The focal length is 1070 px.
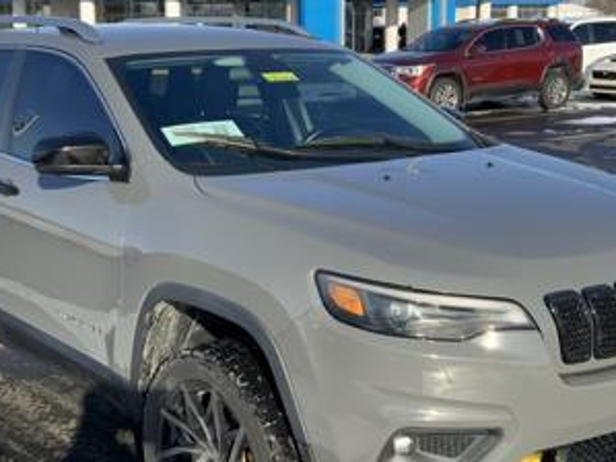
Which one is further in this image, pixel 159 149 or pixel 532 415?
pixel 159 149

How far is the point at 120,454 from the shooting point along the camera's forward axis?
4.63m

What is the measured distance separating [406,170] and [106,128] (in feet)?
3.77

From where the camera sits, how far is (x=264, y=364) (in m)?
3.39

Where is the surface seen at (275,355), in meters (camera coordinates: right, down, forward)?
(-0.10, 0.37, 3.16)

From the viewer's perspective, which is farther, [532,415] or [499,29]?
[499,29]

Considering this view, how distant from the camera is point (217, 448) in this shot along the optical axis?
11.3ft

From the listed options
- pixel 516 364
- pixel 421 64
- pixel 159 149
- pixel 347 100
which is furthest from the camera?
pixel 421 64

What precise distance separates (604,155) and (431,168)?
36.1ft

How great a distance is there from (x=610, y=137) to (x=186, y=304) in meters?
14.2

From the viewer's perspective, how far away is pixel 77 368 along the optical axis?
4.22m

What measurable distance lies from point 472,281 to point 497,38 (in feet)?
62.0

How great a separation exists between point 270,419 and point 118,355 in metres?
0.89

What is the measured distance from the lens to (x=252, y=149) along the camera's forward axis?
13.1 feet

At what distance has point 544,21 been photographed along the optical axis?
22.5 meters

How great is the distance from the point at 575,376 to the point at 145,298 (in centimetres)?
147

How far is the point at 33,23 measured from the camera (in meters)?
4.94

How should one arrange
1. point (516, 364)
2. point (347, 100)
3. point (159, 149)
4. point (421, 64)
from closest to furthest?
point (516, 364)
point (159, 149)
point (347, 100)
point (421, 64)

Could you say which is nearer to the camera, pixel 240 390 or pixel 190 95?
pixel 240 390

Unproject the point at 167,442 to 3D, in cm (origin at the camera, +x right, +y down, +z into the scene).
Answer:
(-49, 73, 369)

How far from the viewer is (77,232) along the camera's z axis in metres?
4.04

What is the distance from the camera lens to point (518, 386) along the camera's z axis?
9.78 feet

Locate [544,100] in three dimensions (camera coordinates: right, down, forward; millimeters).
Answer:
(4840, -2678, 22072)
